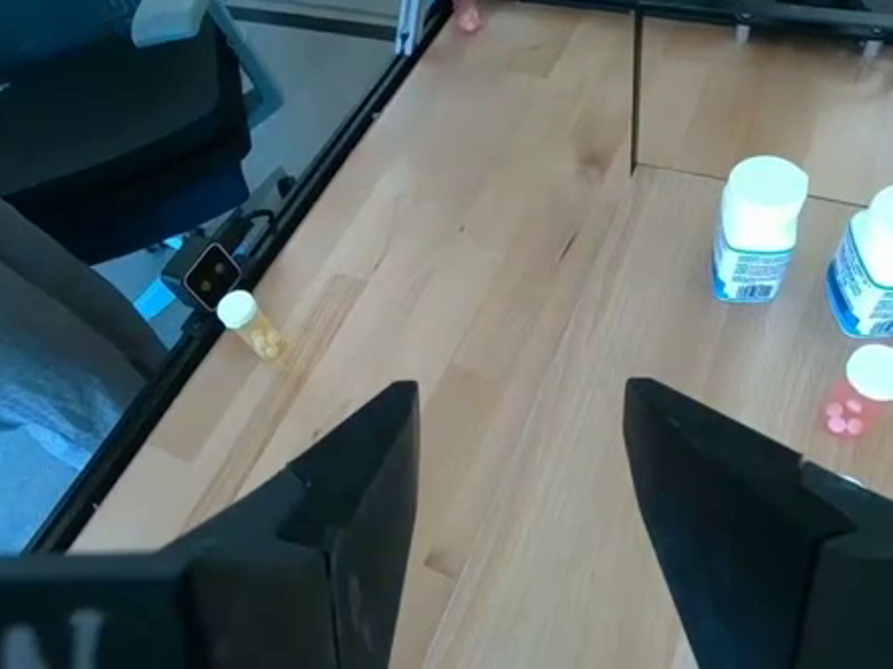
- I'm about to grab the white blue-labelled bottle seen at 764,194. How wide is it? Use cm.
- A grasp on the white blue-labelled bottle seen at 764,194 requires a jaw opening of about 3.9 cm.
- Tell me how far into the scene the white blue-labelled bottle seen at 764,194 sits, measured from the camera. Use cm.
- The camera sees the white blue-labelled bottle seen at 764,194 at a depth of 34.0 cm.
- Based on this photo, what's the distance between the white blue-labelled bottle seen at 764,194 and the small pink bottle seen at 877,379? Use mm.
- The real-world distance between the white blue-labelled bottle seen at 764,194 and the small pink bottle seen at 877,379 is approximately 106 mm.
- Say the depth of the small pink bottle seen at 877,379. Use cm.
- The small pink bottle seen at 877,379 appears at a camera distance of 30.1 cm.
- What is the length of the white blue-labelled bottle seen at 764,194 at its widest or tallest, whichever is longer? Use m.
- The estimated length of the white blue-labelled bottle seen at 764,194 is 0.086 m.
